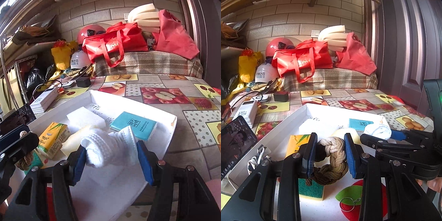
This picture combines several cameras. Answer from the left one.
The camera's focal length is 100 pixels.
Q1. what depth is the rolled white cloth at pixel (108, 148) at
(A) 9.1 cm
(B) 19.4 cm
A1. (A)

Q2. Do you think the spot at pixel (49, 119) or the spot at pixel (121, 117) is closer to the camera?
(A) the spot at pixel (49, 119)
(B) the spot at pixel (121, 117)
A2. (B)

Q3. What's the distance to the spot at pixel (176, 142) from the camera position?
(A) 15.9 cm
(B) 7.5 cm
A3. (A)

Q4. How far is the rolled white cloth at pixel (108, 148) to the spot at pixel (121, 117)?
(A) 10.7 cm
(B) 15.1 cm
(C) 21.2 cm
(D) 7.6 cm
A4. (A)

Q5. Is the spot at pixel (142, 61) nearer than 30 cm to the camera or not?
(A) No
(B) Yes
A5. (A)

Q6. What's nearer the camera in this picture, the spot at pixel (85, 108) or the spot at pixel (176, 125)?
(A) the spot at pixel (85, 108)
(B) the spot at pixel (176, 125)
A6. (B)

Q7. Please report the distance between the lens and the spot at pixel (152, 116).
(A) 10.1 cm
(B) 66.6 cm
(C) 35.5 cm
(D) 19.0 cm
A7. (D)

